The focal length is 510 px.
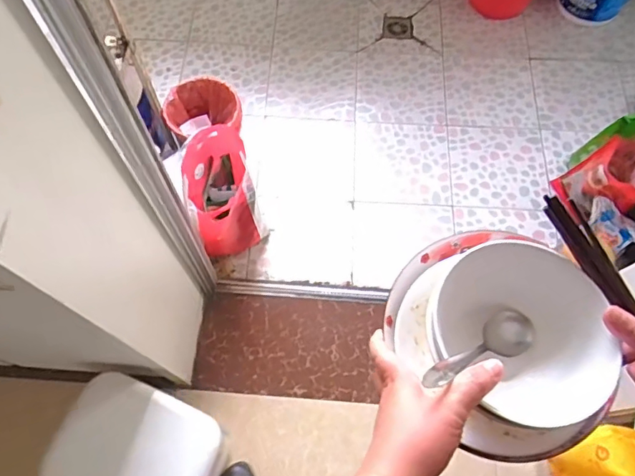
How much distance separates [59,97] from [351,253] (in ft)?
3.404

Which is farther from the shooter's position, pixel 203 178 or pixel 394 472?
pixel 203 178

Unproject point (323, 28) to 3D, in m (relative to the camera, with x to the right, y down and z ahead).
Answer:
(0.024, -0.775, 1.890)

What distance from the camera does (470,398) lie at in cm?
34.3

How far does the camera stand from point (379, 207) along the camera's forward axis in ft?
5.253

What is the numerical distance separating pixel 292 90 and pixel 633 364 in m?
1.540

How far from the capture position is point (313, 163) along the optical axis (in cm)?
169.8

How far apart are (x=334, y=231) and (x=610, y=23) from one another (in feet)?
4.139

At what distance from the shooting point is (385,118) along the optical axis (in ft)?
5.794

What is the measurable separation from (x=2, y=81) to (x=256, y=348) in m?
0.992

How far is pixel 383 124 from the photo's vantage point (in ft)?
5.755

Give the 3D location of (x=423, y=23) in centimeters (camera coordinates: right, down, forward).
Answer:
(39.4, -80.0, 190.3)

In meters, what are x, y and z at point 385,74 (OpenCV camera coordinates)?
(0.244, -0.589, 1.834)

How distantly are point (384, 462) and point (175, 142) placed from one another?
142.2 centimetres

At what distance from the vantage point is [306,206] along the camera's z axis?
1636 millimetres

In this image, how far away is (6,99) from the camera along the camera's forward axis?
0.489 meters

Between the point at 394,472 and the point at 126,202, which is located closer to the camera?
the point at 394,472

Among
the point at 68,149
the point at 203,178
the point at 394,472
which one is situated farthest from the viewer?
the point at 203,178

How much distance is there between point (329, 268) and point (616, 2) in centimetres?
136.8

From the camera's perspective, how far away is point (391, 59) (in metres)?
1.851

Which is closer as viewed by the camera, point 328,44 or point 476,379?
point 476,379

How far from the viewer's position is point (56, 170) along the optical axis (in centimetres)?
59.6

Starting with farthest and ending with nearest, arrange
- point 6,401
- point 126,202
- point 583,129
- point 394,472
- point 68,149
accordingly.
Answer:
1. point 583,129
2. point 6,401
3. point 126,202
4. point 68,149
5. point 394,472
